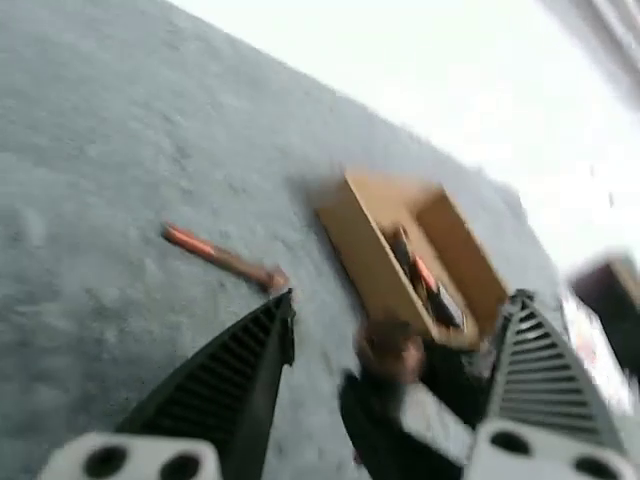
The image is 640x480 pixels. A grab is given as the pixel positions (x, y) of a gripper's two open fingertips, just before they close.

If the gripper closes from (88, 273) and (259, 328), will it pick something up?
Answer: No

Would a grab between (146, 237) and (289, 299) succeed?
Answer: No

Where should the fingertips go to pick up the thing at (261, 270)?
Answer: [[149, 228], [289, 287]]

